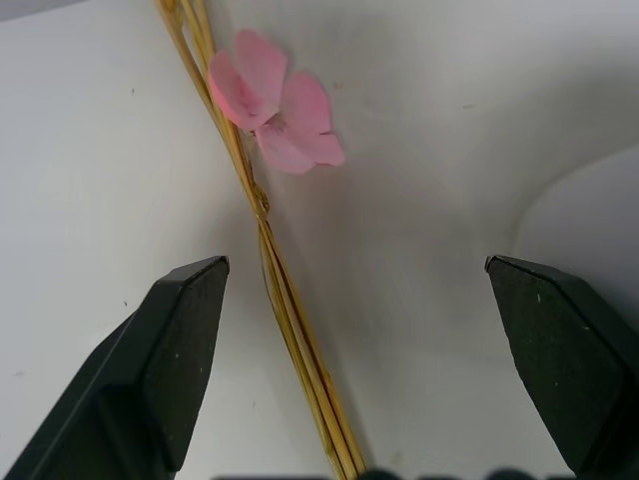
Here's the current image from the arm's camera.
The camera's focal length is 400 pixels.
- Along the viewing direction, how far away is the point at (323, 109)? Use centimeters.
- Around 13.4 cm.
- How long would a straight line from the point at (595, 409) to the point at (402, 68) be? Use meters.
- It comes to 0.114 m.
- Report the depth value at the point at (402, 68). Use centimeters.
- 13.5 cm or so.
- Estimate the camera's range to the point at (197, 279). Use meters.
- Approximately 0.080 m.
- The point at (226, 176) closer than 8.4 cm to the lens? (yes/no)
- No
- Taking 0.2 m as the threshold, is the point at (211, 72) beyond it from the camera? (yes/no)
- No
